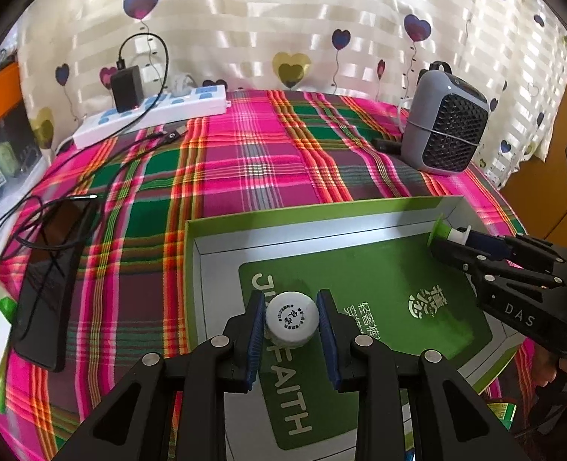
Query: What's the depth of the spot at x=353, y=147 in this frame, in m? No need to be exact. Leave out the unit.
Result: 0.26
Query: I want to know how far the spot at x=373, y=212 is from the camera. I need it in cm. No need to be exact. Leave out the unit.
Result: 16
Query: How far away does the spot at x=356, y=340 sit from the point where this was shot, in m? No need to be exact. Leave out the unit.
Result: 0.07
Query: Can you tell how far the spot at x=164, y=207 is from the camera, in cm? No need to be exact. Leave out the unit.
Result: 17
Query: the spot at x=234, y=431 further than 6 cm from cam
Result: Yep
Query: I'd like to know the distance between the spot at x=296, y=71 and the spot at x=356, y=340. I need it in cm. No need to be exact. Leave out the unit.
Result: 43
